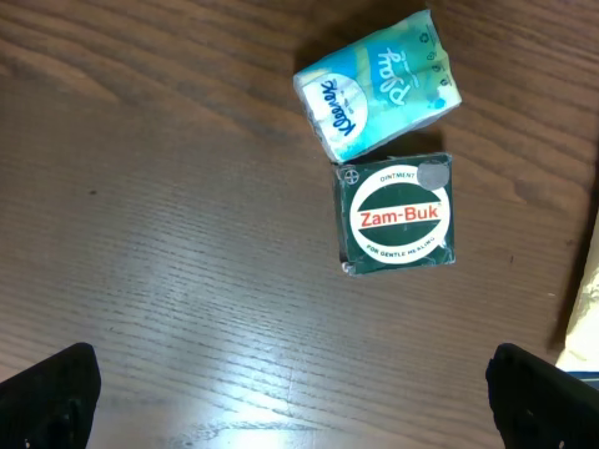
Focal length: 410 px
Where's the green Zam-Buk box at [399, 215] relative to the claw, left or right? It's right for the green Zam-Buk box at [399, 215].
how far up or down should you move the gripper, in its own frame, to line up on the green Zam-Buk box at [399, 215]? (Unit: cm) For the arm to point straight at the green Zam-Buk box at [399, 215], its up/down shift in the tool frame is 2 centimeters down.
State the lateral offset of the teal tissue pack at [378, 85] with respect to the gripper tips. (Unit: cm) About 4 centimeters right.
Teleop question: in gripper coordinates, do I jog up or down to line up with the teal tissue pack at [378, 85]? For pointing at the teal tissue pack at [378, 85], the required vertical shift in the gripper's own frame is up.
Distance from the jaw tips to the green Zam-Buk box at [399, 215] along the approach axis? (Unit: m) Something like 0.13 meters.
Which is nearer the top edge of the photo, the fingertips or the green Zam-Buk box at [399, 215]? The green Zam-Buk box at [399, 215] is nearer the top of the photo than the fingertips.
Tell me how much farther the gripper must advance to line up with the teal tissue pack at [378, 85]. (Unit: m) The teal tissue pack at [378, 85] is 0.14 meters ahead.
